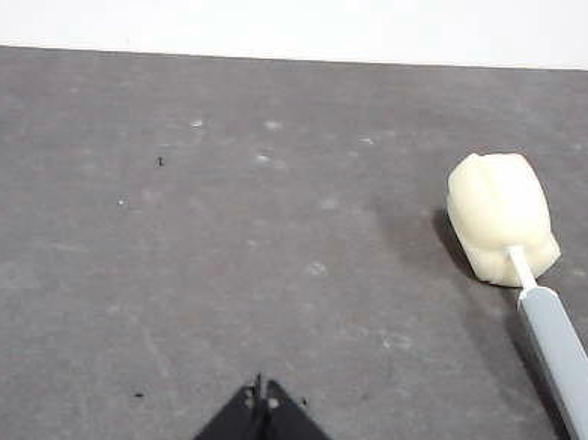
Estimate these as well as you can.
- line length the cup brush seen at [536, 338] to the surface at [324, 152]: 256 mm
- distance from camera to the surface at [555, 215]: 482 mm
- camera-to-bench seen at [39, 250] distance: 376 mm
- estimated 3D distance, the bench seen at [39, 250] to the surface at [555, 215]: 339 mm
